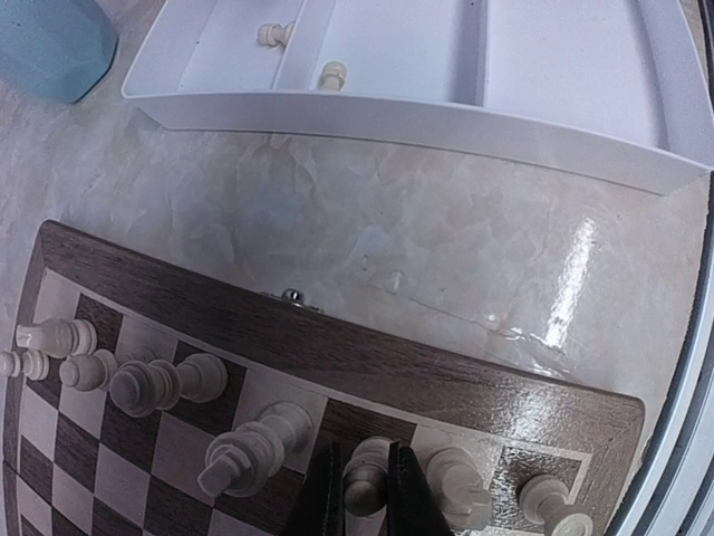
depth of the surface at (386,168) - 6.4 inches
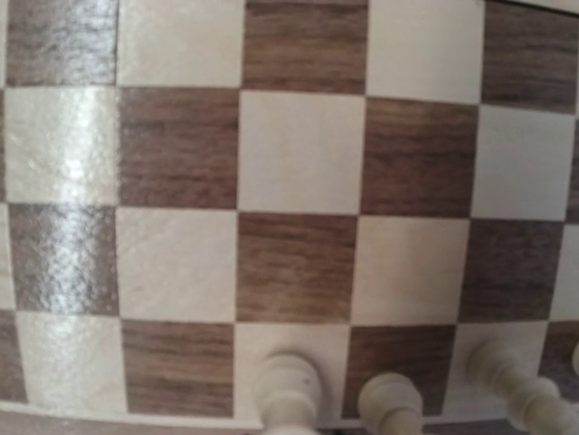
depth of the surface at (514,161) - 4.6 inches
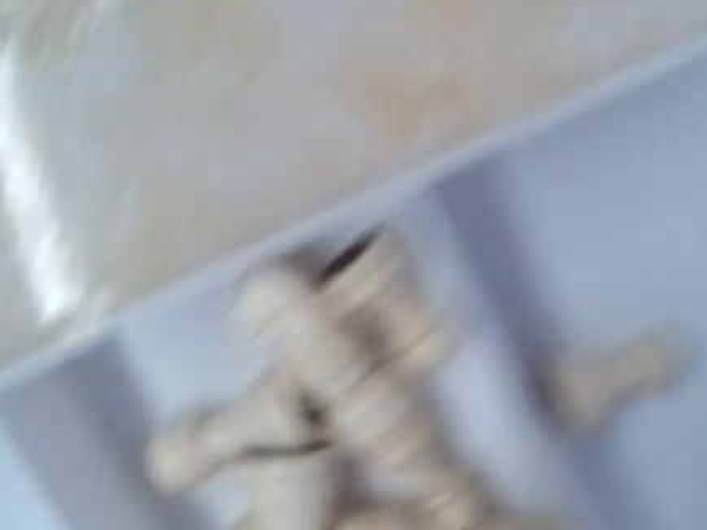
depth of the surface at (473,10) - 6.1 inches
